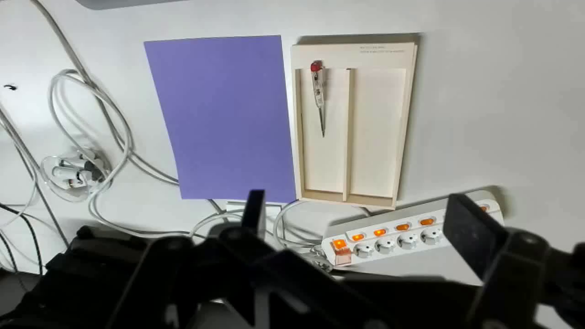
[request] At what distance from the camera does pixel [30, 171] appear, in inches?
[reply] Close to 32.1in.
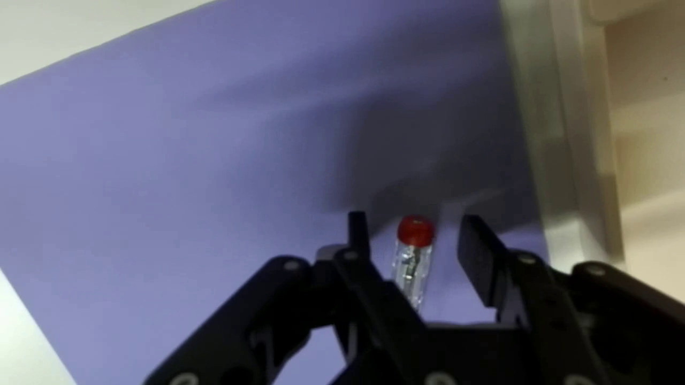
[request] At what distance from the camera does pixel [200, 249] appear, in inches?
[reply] Close to 7.5in.
